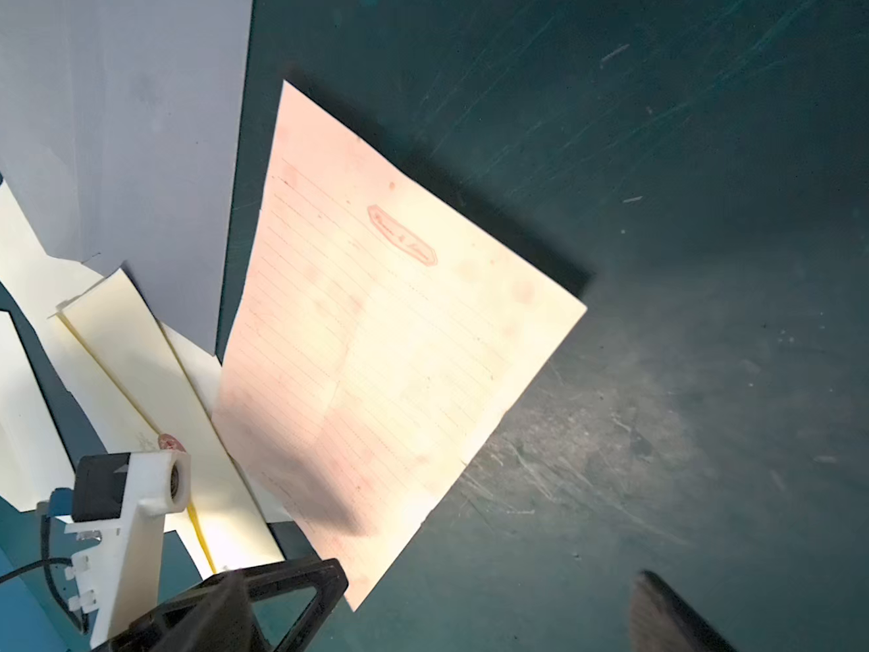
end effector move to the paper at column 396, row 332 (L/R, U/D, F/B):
left by 2 cm / up by 1 cm / forward by 12 cm
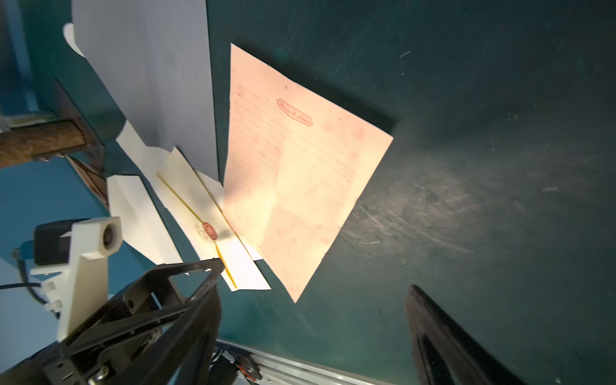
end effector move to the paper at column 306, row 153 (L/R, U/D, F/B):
left by 0 cm / up by 3 cm / forward by 11 cm
